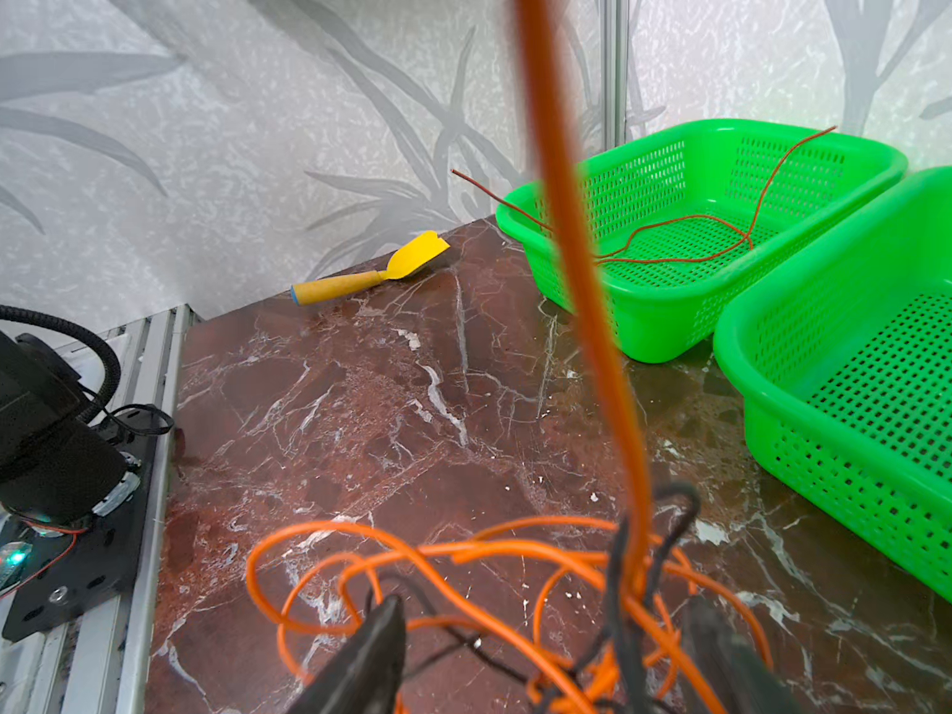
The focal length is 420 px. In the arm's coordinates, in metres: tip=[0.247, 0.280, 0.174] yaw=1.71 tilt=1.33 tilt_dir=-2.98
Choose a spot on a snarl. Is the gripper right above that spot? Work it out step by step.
Snarl: at (473, 552)
Going straight down, the gripper lands: below the image
Offset right in the image ≈ -0.058 m
Offset up in the image ≈ 0.100 m
Image right, in the arm's axes = (cos(yaw), sin(yaw)) = (cos(1.71), sin(1.71)) = (-0.139, 0.990)
Image up, in the arm's axes = (-sin(yaw), cos(yaw)) = (-0.990, -0.139)
Move = offset right · image right + offset up · image up = -0.058 · (-0.139, 0.990) + 0.100 · (-0.990, -0.139) = (-0.091, -0.071) m
Target = tip + move = (0.247, 0.280) + (-0.091, -0.071) = (0.156, 0.209) m
Distance to move = √((-0.091)² + (-0.071)²) = 0.115 m
Lined up (within 0.02 m)? 0.115 ≥ 0.02, so no
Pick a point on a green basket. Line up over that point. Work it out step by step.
Green basket: at (665, 341)
Going straight down, the gripper lands: below the image
Offset right in the image ≈ 0.100 m
Offset up in the image ≈ 0.244 m
Image right, in the arm's axes = (cos(yaw), sin(yaw)) = (cos(1.71), sin(1.71)) = (-0.139, 0.990)
Image up, in the arm's axes = (-sin(yaw), cos(yaw)) = (-0.990, -0.139)
Move = offset right · image right + offset up · image up = 0.100 · (-0.139, 0.990) + 0.244 · (-0.990, -0.139) = (-0.255, 0.065) m
Target = tip + move = (0.247, 0.280) + (-0.255, 0.065) = (-0.008, 0.345) m
Distance to move = √((-0.255)² + 0.065²) = 0.263 m
Lined up already (within 0.02 m)? 0.263 ≥ 0.02, so no
